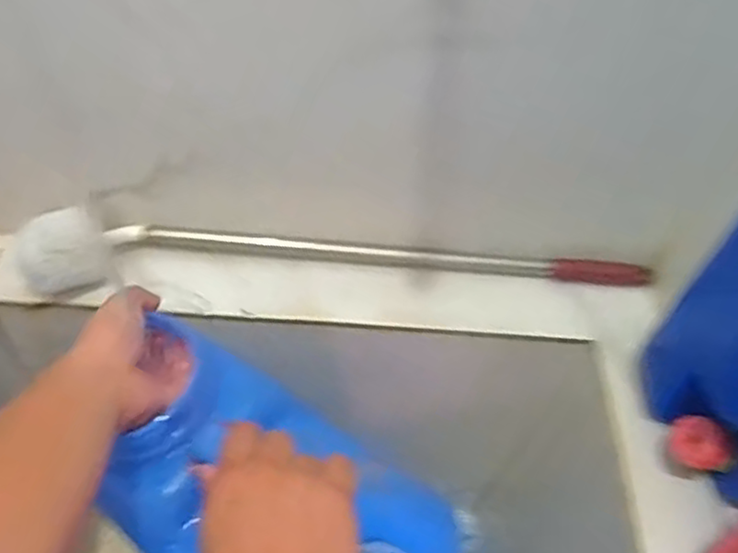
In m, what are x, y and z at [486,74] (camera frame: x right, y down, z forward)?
(0.088, -0.154, 0.590)

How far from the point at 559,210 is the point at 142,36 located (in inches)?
15.14

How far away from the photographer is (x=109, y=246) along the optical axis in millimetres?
666

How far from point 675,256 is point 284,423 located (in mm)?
423

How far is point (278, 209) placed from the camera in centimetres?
70.0

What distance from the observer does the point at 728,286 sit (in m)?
0.54

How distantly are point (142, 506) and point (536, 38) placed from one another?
0.46 m

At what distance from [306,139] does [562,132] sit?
217mm

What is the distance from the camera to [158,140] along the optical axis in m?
0.62

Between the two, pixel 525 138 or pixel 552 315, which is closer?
pixel 525 138

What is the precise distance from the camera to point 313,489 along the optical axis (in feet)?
1.34

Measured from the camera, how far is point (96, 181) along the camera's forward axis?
2.054ft

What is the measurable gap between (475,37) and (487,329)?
25.7cm

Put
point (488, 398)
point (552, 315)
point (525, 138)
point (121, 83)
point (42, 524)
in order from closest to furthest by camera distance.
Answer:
point (42, 524), point (121, 83), point (525, 138), point (552, 315), point (488, 398)

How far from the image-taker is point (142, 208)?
2.189ft

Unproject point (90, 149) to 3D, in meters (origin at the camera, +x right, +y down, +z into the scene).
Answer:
(-0.240, -0.108, 0.605)

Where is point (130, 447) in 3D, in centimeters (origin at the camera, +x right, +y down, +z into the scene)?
(-16.9, 12.1, 47.9)

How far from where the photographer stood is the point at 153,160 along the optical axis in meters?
0.63

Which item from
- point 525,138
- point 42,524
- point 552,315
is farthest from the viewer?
point 552,315

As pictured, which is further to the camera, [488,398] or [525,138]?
[488,398]

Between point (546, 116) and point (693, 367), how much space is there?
234 mm

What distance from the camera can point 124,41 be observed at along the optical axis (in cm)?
53.9

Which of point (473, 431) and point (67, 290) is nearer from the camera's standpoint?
point (67, 290)
